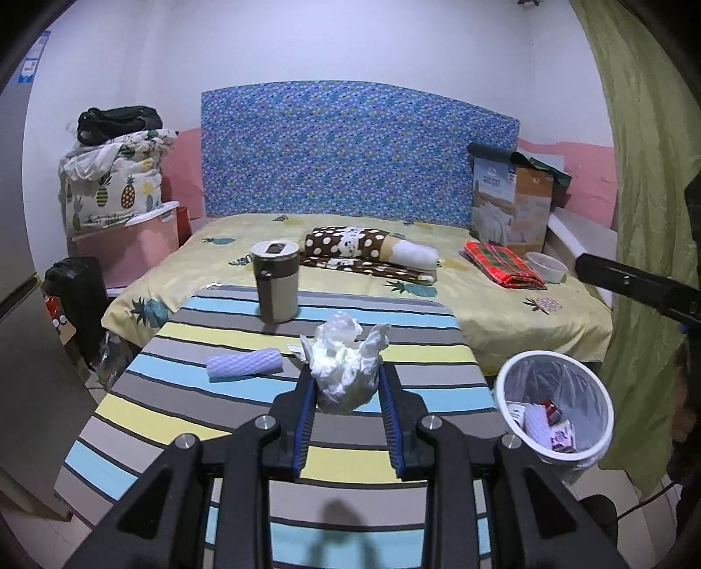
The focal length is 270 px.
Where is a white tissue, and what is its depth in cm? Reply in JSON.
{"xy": [344, 366], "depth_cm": 10.5}
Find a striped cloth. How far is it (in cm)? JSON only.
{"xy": [349, 512], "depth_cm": 20.9}
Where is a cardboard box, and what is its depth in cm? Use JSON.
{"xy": [512, 196], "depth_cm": 104.9}
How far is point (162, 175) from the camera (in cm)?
127.0
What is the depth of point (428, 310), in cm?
56.3
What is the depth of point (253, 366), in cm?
36.0
